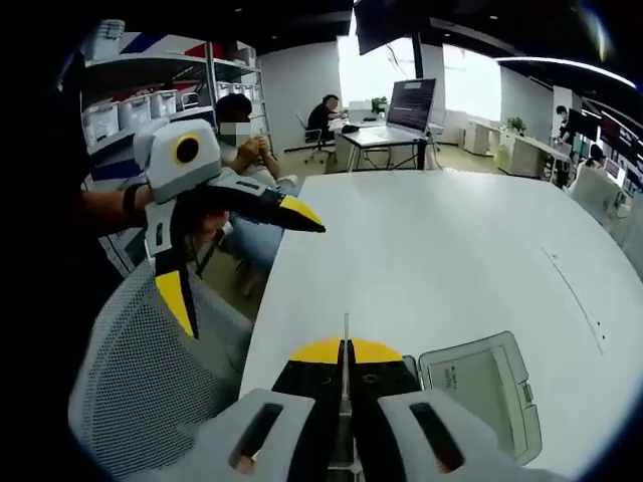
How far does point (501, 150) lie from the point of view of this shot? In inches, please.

108.4 inches

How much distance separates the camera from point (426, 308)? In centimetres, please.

26.4 centimetres

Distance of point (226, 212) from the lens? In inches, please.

8.2 inches

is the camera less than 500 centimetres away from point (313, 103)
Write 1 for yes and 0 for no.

1

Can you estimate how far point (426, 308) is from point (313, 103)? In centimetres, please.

432.6 centimetres

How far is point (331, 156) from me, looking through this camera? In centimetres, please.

354.5 centimetres

